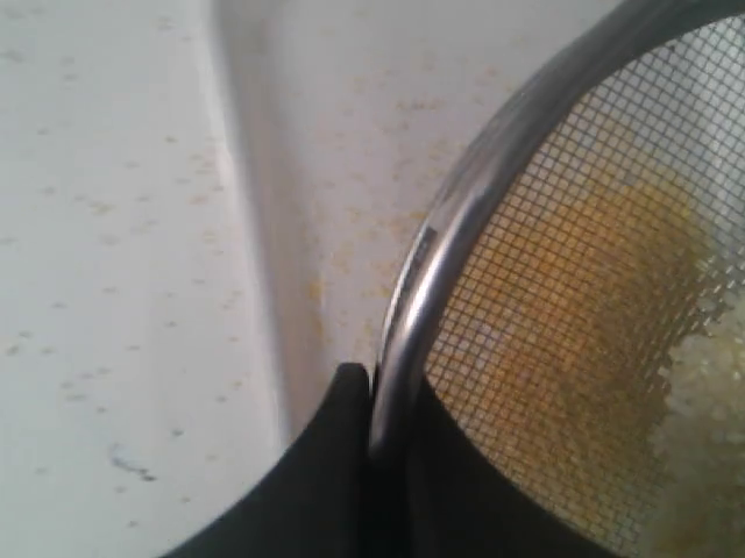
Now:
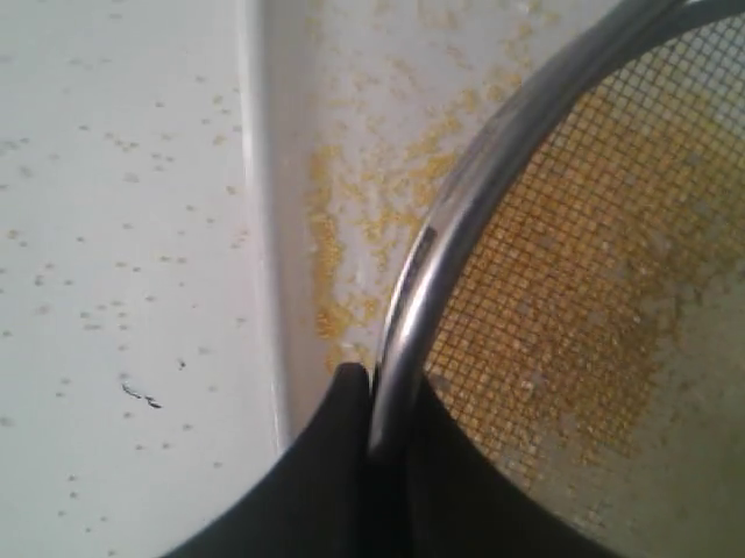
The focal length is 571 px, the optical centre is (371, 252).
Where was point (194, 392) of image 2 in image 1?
[190, 458]
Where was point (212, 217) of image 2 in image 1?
[200, 277]
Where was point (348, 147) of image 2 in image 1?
[334, 197]
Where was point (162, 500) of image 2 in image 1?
out of view
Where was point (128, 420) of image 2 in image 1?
[121, 495]
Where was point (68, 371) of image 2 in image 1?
[53, 450]
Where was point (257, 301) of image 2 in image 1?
[251, 358]
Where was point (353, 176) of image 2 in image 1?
[340, 226]
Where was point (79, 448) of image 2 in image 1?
[70, 530]
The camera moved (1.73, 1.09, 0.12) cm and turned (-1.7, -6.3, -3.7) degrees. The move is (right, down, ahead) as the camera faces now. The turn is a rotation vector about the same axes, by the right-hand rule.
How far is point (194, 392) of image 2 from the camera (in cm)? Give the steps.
Match in image 1: (190, 458)
Lens distortion: small
Without the rotation = (190, 458) rotated by (1.7, 6.3, 3.7) degrees = (247, 424)
Shift in x = 247 - 194 = 53 px
Pixels from centre = 247 - 371 = -124 px
Depth = (focal length * move right - pixels from centre * move ahead) / shift = (571 * 1.73 - (-124) * 0.12) / 53 = (987.83 - (-14.88)) / 53 = 1002.71 / 53 = 18.9 cm
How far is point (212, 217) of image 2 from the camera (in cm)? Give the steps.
Match in image 1: (200, 277)
Lens distortion: small
Without the rotation = (200, 277) rotated by (1.7, 6.3, 3.7) degrees = (266, 251)
Shift in x = 266 - 212 = 54 px
Pixels from centre = 266 - 371 = -105 px
Depth = (focal length * move right - pixels from centre * move ahead) / shift = (571 * 1.73 - (-105) * 0.12) / 54 = (987.83 - (-12.6)) / 54 = 1000.43 / 54 = 18.5 cm
